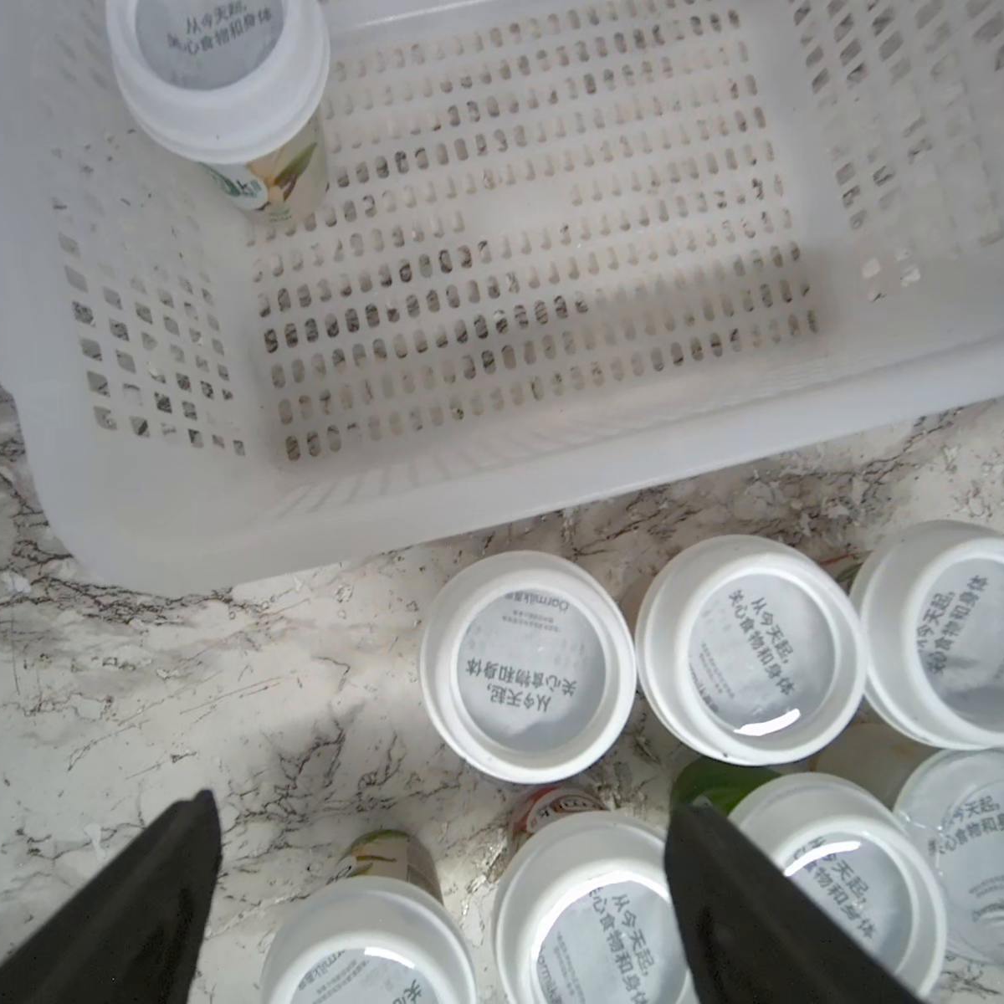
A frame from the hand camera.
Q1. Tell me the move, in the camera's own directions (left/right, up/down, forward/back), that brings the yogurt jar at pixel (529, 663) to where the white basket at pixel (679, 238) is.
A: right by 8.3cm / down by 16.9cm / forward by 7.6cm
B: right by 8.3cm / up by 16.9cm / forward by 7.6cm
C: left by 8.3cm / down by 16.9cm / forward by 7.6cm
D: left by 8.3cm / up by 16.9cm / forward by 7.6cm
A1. B: right by 8.3cm / up by 16.9cm / forward by 7.6cm

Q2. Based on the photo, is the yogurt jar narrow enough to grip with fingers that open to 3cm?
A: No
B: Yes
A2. A: No

